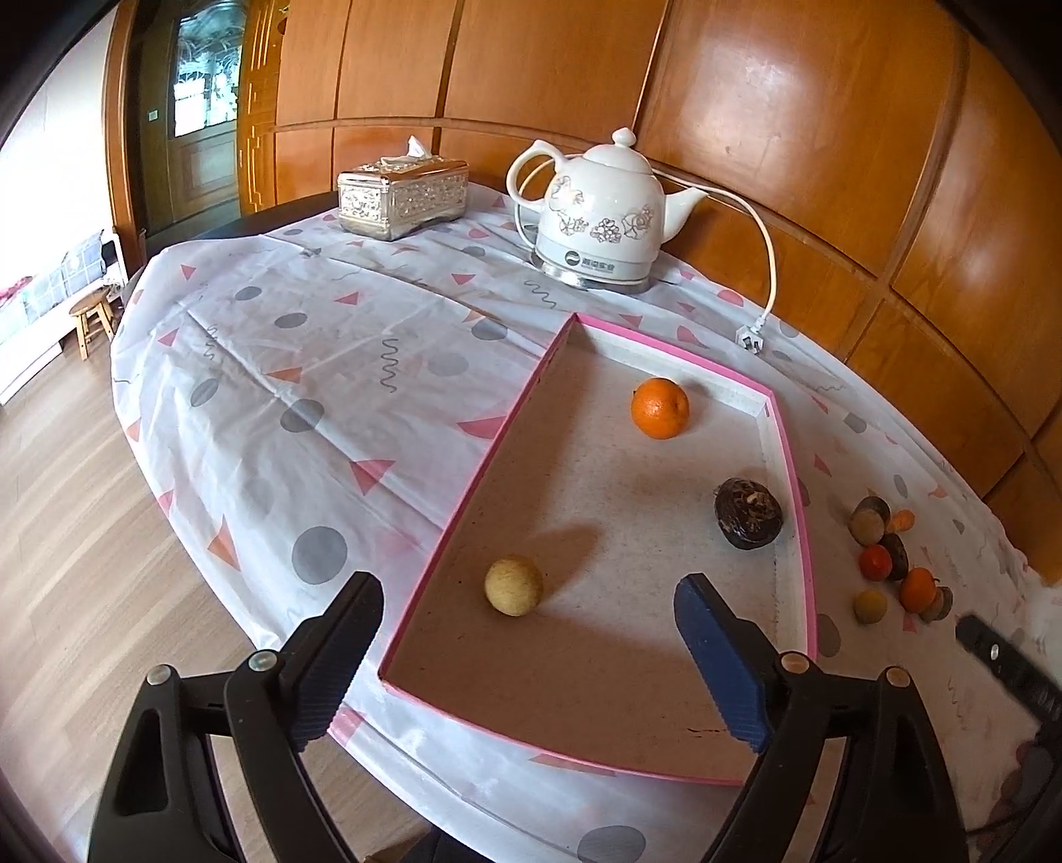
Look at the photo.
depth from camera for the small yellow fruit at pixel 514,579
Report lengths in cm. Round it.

16 cm

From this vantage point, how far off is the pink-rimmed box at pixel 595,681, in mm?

159 mm

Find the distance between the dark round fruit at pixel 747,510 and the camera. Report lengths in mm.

211 mm

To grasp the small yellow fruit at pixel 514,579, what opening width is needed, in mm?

25 mm

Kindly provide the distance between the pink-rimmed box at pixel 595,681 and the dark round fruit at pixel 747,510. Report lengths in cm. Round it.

13 cm

